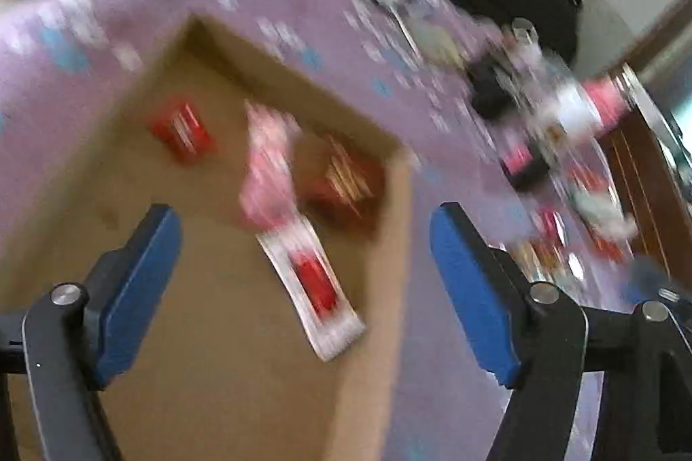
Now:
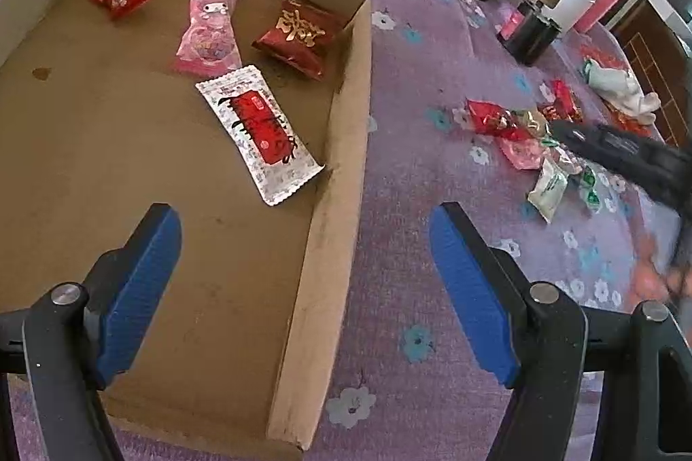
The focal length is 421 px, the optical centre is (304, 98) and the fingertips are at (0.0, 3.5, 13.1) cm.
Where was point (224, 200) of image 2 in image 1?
[281, 350]
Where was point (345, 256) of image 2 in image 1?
[381, 397]
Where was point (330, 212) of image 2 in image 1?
[370, 363]
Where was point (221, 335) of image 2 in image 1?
out of view
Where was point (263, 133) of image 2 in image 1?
[319, 294]
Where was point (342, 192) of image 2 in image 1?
[380, 344]
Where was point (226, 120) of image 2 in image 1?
[285, 277]
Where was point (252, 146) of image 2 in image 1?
[307, 303]
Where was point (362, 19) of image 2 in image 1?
[397, 164]
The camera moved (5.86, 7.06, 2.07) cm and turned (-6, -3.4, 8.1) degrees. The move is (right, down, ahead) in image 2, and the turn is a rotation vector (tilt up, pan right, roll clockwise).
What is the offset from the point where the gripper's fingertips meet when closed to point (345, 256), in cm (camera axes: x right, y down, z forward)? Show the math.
Same point in image 1: (381, 397)
Lens distortion: too large to triangulate
Estimated depth ~ 17.3 cm
Right of the camera ~ 1.8 cm
Down from the camera ~ 6.9 cm
From the fingertips = (right, down, depth) - fingertips = (1.8, 6.9, 17.3) - (0.0, 3.5, 13.1) = (1.8, 3.4, 4.2) cm
Would closing now pinch that exact spot? no
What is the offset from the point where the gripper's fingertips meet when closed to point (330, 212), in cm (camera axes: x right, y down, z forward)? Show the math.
Same point in image 1: (370, 363)
Lens distortion: too large to triangulate
Estimated depth ~ 20.5 cm
Right of the camera ~ 1.3 cm
Down from the camera ~ 5.7 cm
From the fingertips = (right, down, depth) - fingertips = (1.3, 5.7, 20.5) - (0.0, 3.5, 13.1) = (1.3, 2.2, 7.4) cm
Would closing now pinch that exact spot? no
